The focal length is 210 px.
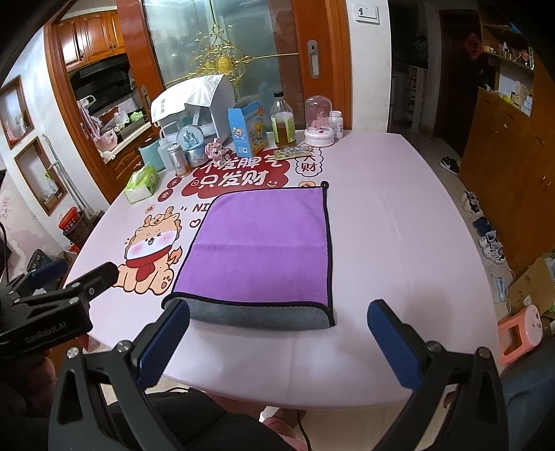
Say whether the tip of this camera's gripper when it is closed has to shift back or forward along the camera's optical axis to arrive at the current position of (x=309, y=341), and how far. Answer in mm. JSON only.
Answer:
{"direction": "forward", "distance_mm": 160}

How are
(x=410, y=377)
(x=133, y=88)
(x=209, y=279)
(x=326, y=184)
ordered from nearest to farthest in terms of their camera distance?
1. (x=410, y=377)
2. (x=209, y=279)
3. (x=326, y=184)
4. (x=133, y=88)

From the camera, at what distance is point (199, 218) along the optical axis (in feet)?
1.66

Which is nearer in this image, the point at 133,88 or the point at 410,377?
the point at 410,377

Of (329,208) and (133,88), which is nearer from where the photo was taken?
(329,208)

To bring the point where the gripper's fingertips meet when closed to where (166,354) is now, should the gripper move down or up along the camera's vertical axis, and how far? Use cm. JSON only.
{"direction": "down", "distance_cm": 1.7}

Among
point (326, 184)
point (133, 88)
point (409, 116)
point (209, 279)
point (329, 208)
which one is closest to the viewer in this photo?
point (209, 279)

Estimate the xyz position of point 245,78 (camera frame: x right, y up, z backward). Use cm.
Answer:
(-13.4, 65.1, -67.8)

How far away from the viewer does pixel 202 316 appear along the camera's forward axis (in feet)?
1.06

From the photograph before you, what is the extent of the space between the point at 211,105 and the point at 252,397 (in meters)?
0.82

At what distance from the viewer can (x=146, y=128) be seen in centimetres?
152.3

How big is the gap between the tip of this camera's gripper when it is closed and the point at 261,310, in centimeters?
20.6

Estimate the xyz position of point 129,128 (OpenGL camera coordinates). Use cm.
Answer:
(-134.3, 99.7, -137.4)

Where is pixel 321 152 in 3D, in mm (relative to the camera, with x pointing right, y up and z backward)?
(138, 278, -640)

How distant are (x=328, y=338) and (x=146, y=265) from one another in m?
0.42

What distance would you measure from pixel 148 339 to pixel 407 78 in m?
3.48

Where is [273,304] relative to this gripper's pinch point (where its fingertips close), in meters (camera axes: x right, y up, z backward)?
(-0.009, -0.068, -0.195)

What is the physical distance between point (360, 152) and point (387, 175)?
15.1cm

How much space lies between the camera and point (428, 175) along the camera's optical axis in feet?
1.69

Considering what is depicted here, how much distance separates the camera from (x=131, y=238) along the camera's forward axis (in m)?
0.50

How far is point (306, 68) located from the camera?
610 mm

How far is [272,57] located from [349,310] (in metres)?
0.89

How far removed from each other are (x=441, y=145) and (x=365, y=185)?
9.356 feet

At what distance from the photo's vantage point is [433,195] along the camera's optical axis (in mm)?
456

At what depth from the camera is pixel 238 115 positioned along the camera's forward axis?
1.829ft

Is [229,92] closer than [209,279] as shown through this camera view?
No

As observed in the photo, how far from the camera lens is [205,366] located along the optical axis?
0.28 metres
